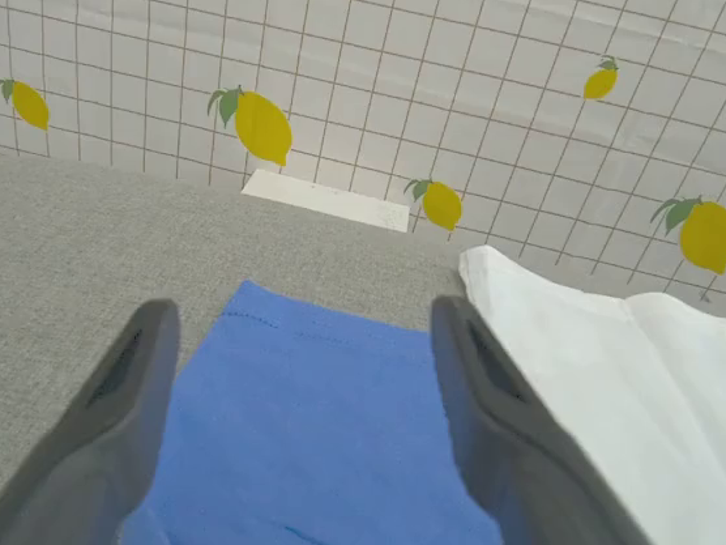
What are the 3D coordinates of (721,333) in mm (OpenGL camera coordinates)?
(170, -29, -328)

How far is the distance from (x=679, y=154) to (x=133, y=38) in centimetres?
68.2

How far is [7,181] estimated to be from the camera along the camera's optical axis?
320 mm

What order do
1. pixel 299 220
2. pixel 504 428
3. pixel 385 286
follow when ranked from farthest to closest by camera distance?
pixel 299 220, pixel 385 286, pixel 504 428

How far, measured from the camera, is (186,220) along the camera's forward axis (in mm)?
319

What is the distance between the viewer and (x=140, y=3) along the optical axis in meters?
0.766

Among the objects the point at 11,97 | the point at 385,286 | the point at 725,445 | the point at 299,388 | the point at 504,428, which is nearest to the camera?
the point at 504,428

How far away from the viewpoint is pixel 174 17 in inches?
30.36

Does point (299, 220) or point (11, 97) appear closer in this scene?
point (299, 220)

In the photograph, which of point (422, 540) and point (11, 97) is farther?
point (11, 97)

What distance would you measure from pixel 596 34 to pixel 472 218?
25.9cm

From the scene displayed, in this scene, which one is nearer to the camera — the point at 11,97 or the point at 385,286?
the point at 385,286

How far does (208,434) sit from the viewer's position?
0.654 feet

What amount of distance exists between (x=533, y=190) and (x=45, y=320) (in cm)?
71.1

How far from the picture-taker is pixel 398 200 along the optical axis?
872mm

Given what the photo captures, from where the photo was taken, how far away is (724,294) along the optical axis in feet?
2.920

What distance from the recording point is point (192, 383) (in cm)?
21.7

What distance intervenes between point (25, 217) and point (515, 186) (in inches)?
26.13

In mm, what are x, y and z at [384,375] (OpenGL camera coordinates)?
(8, -38, -244)

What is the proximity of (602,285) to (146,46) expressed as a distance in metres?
0.677

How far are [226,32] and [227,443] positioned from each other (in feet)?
2.255

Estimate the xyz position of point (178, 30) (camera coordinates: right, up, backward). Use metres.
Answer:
(-0.231, 0.305, -0.780)

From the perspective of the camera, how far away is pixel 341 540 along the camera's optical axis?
0.178 metres
